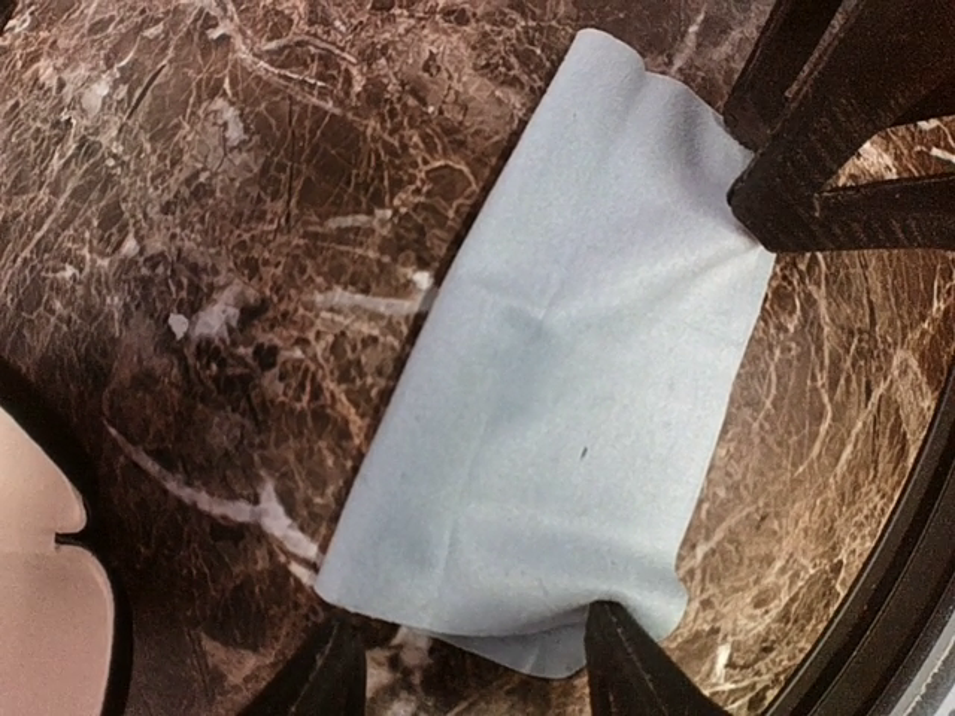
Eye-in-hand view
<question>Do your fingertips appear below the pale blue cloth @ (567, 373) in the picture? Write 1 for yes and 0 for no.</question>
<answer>1</answer>
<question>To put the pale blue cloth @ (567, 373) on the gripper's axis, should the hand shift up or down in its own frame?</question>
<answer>up</answer>
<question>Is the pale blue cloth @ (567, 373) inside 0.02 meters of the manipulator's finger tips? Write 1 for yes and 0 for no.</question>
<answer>0</answer>
